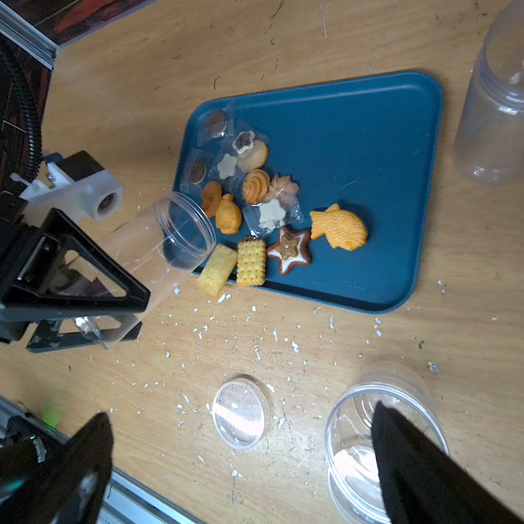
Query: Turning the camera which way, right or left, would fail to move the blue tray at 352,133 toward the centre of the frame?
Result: left
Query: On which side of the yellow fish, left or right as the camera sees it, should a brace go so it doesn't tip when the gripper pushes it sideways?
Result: right
